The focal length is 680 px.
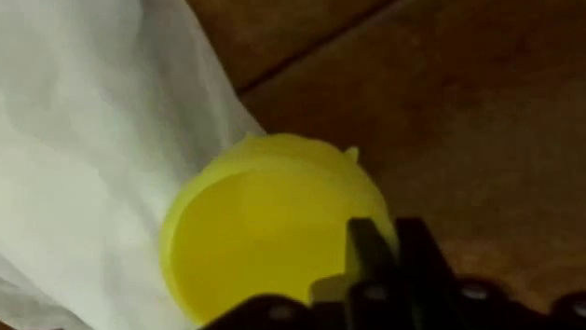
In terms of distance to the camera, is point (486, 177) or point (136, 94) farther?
point (486, 177)

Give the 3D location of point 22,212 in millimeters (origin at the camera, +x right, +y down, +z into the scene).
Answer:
(-72, 13, 179)

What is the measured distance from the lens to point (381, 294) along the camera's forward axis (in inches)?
4.98

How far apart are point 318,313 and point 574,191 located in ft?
0.35

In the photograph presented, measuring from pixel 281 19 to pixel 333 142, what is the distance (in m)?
0.04

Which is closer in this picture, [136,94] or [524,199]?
[136,94]

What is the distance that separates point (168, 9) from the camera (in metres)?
0.17

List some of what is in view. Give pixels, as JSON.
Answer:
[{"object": "yellow cup", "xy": [250, 239]}]

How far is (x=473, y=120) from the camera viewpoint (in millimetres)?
194

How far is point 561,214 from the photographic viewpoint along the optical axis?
0.20 m

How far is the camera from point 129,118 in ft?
0.54

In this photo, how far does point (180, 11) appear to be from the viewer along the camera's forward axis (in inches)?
6.88

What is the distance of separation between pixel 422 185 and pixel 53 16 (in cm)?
11.5

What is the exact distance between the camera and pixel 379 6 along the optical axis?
18.3cm

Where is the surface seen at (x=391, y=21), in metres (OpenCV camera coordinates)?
(0.026, -0.038, 0.184)

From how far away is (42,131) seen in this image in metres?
0.17

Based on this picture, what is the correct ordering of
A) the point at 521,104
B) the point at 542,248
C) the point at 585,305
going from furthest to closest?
the point at 542,248 > the point at 521,104 > the point at 585,305
